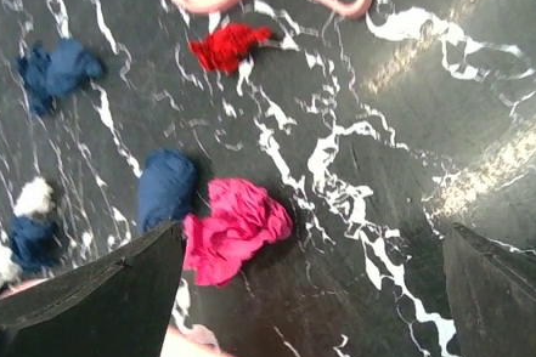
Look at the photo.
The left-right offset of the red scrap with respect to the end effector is 51 mm left.
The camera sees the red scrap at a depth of 282 mm.
